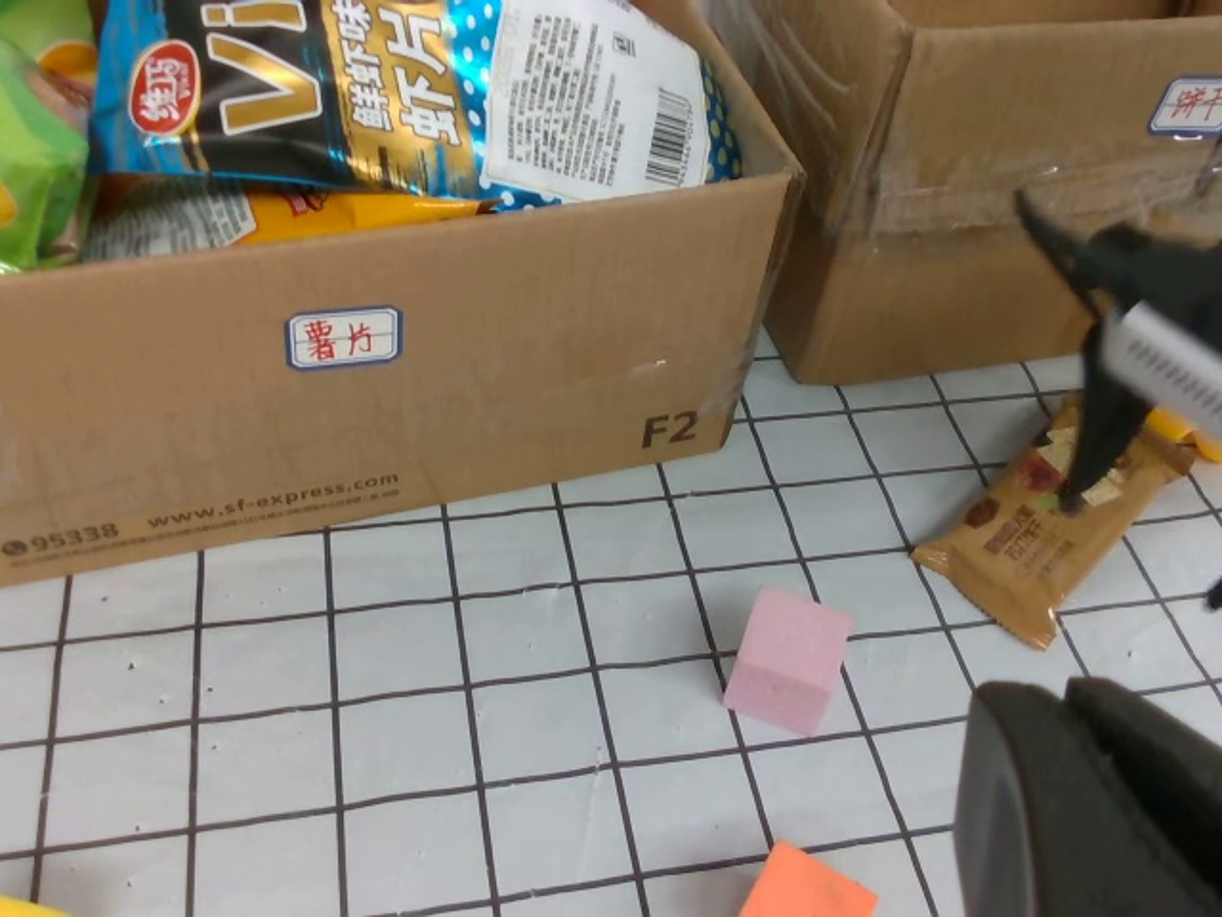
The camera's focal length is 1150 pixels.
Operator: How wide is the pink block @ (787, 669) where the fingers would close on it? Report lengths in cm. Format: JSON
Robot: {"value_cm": 3.4}
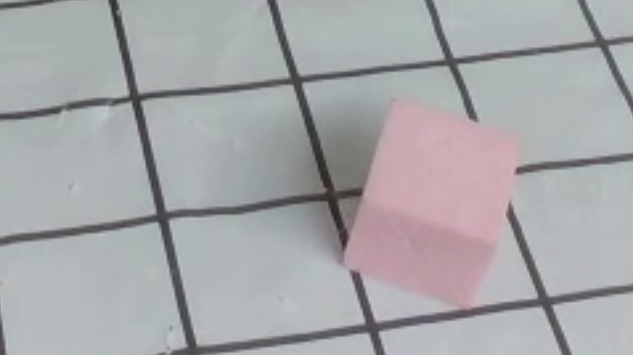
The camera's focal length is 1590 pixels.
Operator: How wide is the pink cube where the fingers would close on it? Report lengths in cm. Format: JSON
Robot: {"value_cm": 3.4}
